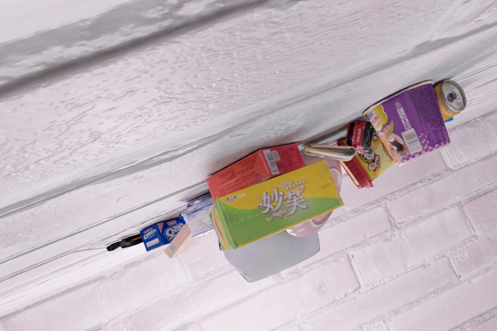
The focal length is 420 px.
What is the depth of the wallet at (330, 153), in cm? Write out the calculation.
Opposite edges: (303, 149), (356, 154)
Physical size: about 8.9 cm
Size in the image = sqrt((356 - 303)^2 + (154 - 149)^2) = 53 px
Depth = focal length * physical size / size in the image = 420 * 8.9 / 53 = 70.5 cm
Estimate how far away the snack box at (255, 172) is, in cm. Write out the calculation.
Opposite edges: (208, 186), (300, 151)
Physical size: about 15.1 cm
Size in the image = sqrt((300 - 208)^2 + (186 - 151)^2) = 98 px
Depth = focal length * physical size / size in the image = 420 * 15.1 / 98 = 64.7 cm
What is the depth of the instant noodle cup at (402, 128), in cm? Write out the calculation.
Opposite edges: (363, 115), (432, 84)
Physical size: about 11.3 cm
Size in the image = sqrt((432 - 363)^2 + (115 - 84)^2) = 76 px
Depth = focal length * physical size / size in the image = 420 * 11.3 / 76 = 62.4 cm
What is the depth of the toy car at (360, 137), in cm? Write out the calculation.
Opposite edges: (360, 120), (360, 153)
Physical size: about 5.7 cm
Size in the image = 153 - 120 = 33 px
Depth = focal length * physical size / size in the image = 420 * 5.7 / 33 = 72.5 cm
